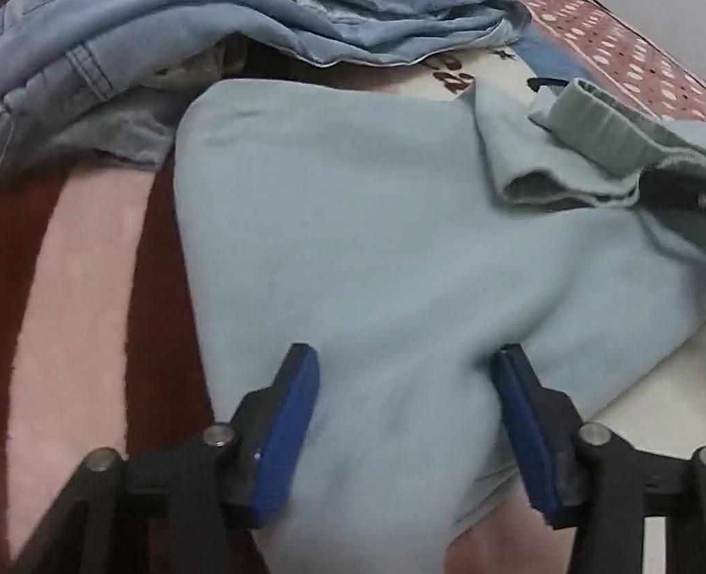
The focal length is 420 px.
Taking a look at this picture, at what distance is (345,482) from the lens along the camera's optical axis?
4.01 inches

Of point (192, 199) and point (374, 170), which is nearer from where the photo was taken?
point (192, 199)

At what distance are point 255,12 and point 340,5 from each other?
0.123m

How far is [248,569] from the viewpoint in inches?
3.92

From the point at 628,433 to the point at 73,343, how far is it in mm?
214

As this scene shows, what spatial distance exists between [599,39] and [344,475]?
0.567 meters

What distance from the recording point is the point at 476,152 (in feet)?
0.620

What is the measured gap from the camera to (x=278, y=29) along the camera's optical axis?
0.193m

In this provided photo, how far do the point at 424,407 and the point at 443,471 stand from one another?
0.063 feet

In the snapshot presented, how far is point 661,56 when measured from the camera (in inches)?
16.67

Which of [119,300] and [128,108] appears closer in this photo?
[119,300]

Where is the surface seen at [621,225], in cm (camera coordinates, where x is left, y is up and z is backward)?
(-12.6, 2.7, -16.7)

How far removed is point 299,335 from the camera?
0.134 meters

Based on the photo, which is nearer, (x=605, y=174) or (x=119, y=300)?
(x=119, y=300)

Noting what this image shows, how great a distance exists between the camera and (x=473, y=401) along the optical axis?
11.4 cm

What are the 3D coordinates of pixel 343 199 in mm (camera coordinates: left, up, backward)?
(4, 36, -169)

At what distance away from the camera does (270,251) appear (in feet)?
0.496

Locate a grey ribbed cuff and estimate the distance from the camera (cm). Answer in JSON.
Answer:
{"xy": [595, 122], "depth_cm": 17.8}
